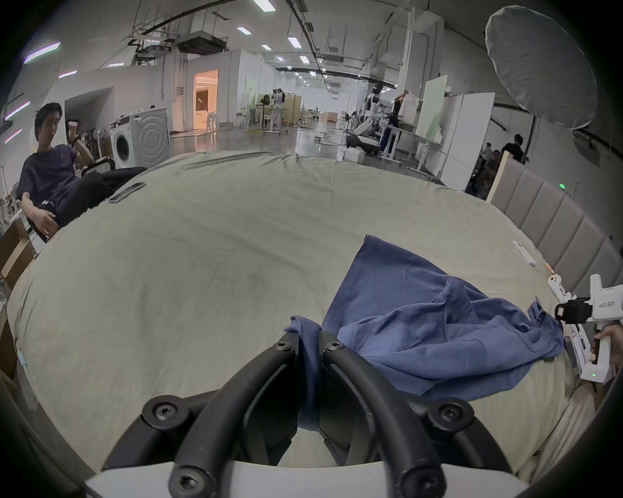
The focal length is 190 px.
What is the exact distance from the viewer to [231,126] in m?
5.402

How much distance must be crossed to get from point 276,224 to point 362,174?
0.521 m

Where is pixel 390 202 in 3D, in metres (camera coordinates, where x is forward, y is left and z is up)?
(0.559, -0.244, 0.144)

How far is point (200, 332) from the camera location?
0.191 meters

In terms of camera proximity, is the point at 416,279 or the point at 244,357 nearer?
the point at 244,357

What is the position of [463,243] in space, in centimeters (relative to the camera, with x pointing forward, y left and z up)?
(43.9, -42.6, 1.5)

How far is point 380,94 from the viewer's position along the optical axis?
289.1cm

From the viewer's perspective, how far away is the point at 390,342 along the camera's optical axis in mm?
179

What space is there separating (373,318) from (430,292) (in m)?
0.138

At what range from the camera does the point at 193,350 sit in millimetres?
173

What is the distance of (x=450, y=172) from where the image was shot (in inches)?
101.54

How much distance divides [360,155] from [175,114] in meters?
6.521

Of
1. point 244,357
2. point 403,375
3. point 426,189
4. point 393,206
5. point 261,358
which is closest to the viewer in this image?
point 261,358

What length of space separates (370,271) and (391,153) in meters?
4.215

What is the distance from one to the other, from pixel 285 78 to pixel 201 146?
14.015ft

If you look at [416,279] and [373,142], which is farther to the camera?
[373,142]

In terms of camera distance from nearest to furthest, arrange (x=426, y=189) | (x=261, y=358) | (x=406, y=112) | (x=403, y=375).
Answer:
(x=261, y=358) < (x=403, y=375) < (x=426, y=189) < (x=406, y=112)

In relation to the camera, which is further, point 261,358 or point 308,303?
point 308,303

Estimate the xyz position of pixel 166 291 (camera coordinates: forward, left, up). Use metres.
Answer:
(0.223, 0.206, -0.060)

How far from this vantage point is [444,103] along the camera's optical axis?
2.540 meters

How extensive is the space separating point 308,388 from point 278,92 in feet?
24.169

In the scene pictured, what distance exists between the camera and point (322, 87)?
5.141 metres

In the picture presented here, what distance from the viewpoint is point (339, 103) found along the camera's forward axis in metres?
5.417
